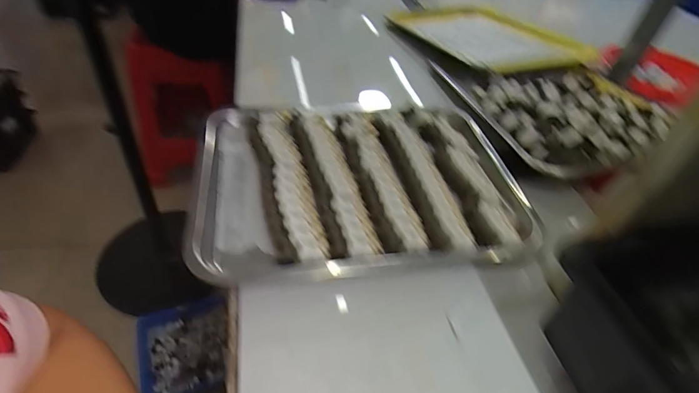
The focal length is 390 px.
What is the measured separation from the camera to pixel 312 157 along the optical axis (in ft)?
1.421

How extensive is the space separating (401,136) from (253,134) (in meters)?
0.172

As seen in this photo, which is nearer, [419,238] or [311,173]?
[419,238]

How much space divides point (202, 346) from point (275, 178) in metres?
0.832

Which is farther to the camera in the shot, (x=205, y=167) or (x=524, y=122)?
(x=524, y=122)

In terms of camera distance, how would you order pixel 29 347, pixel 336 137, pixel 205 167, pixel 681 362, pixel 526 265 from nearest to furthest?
pixel 29 347
pixel 681 362
pixel 526 265
pixel 205 167
pixel 336 137

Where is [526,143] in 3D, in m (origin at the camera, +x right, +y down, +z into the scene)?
(0.218, -0.065, 0.480)

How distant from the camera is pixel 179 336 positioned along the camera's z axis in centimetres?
106.2

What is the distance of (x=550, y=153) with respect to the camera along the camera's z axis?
0.465 m

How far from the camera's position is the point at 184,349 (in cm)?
104.2

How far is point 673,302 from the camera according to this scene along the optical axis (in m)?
0.320

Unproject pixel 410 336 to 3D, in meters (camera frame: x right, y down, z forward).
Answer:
(0.049, 0.113, 0.316)

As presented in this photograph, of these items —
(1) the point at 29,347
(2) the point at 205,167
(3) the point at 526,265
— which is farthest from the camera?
(2) the point at 205,167

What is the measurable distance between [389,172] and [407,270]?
0.134m

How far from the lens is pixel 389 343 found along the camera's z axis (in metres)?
0.312

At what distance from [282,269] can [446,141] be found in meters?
0.264

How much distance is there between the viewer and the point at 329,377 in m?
0.291

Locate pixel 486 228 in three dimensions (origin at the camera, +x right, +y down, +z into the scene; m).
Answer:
(0.137, 0.032, 0.391)

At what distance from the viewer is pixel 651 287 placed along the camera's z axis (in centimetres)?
32.2

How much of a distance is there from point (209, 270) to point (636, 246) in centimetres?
33.4

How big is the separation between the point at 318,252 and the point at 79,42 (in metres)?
1.742

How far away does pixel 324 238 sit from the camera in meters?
0.369

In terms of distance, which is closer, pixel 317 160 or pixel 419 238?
pixel 419 238
